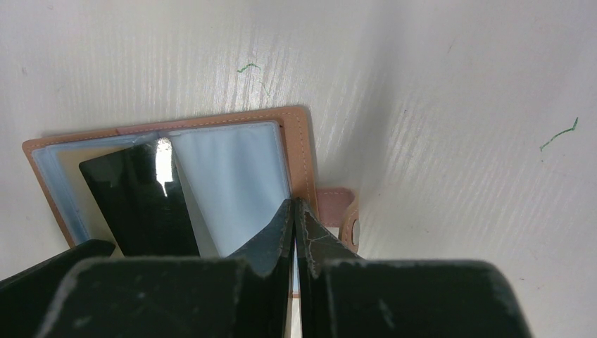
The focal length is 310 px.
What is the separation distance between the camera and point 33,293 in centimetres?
14.7

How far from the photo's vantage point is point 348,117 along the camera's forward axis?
136 mm

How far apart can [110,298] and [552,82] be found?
0.154 metres

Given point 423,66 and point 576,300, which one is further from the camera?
point 576,300

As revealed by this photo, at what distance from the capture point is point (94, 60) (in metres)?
0.149

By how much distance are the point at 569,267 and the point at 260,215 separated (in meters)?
0.148

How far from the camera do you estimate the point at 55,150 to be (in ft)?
0.524

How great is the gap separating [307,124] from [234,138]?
0.034 meters

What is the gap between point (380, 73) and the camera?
12.8cm

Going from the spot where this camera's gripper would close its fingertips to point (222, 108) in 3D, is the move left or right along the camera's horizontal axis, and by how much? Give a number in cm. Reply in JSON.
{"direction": "left", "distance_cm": 3.4}

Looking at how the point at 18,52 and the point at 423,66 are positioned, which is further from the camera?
the point at 18,52

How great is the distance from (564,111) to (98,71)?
0.688 feet

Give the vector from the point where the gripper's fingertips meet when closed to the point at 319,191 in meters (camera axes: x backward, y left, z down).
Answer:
(0.000, -0.013, -0.006)

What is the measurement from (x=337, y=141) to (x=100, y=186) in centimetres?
12.5

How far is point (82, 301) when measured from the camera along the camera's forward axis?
0.104 feet

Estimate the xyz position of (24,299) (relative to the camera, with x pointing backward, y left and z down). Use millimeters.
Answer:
(-144, 130, 62)

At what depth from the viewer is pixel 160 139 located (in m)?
0.147

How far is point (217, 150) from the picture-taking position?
0.473 ft

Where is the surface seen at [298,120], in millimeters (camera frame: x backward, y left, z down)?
(-139, -1, -23)

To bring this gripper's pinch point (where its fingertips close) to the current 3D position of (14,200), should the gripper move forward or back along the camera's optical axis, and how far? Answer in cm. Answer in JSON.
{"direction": "forward", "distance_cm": 4.1}

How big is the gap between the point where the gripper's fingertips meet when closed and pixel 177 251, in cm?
6.9

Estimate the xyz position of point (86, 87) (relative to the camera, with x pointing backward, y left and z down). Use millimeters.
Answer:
(-155, 108, -42)

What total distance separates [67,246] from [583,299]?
0.290m

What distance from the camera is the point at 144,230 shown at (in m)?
0.161
